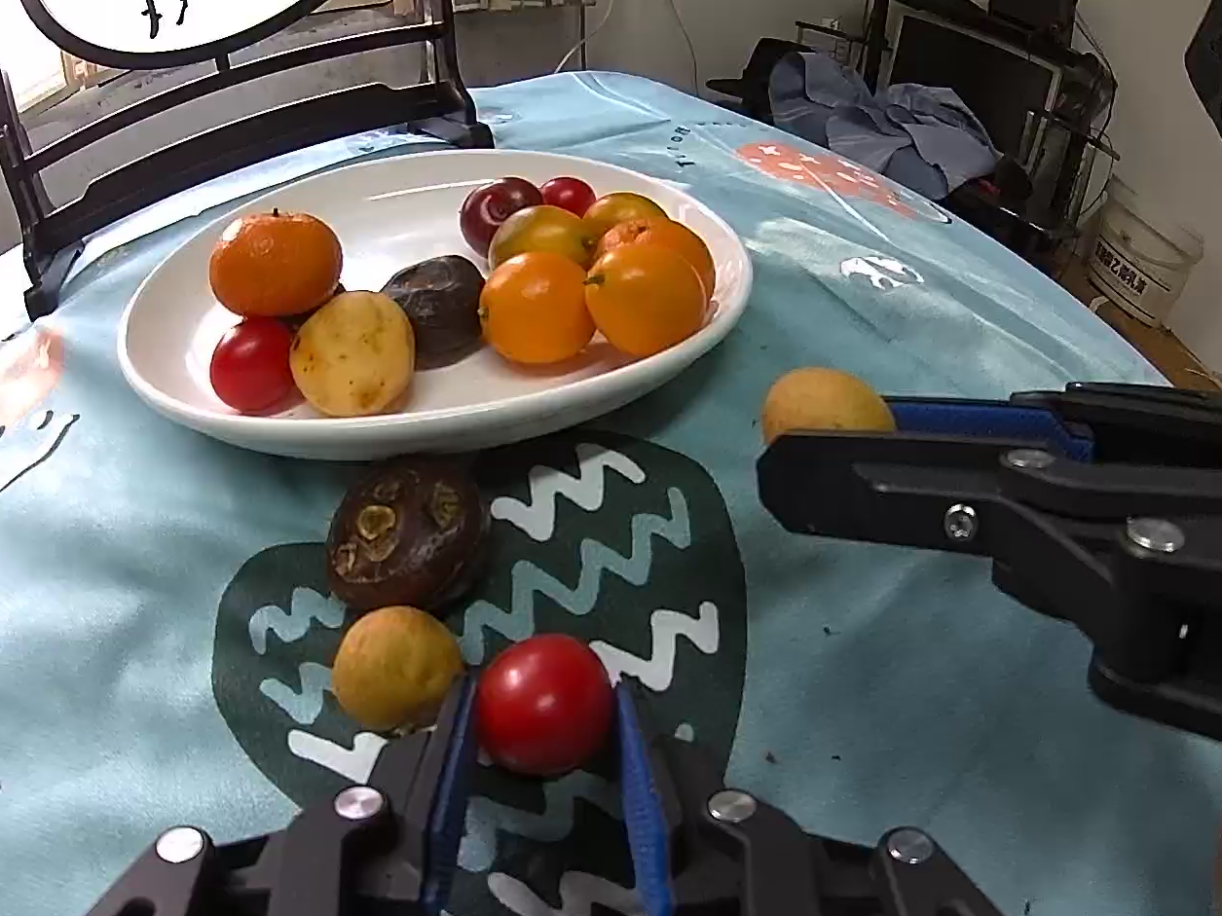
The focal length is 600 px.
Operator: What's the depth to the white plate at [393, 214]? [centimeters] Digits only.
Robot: 28.4
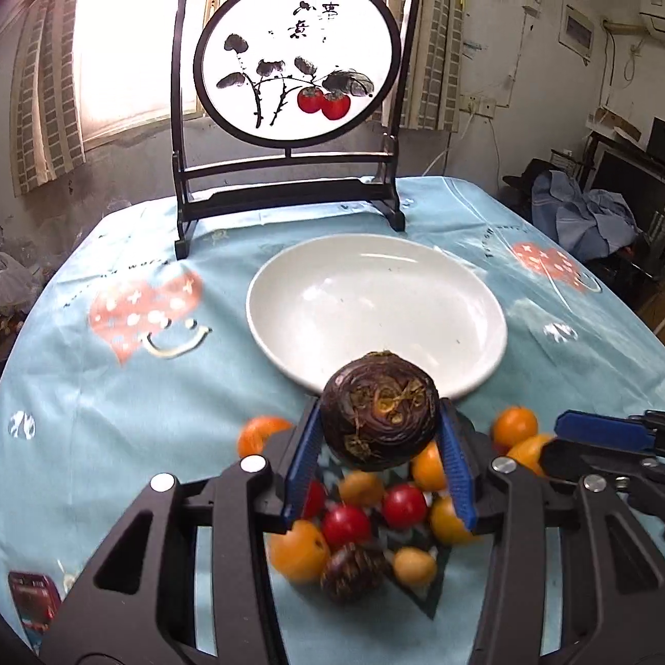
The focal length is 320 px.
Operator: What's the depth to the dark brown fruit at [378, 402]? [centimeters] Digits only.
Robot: 10.6
